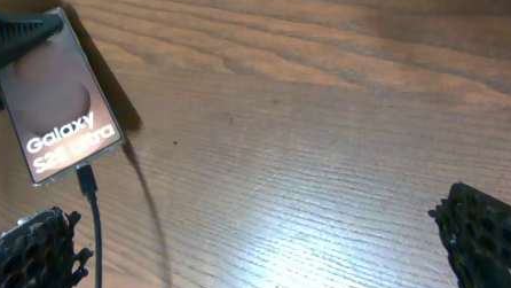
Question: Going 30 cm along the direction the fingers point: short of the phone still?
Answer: no

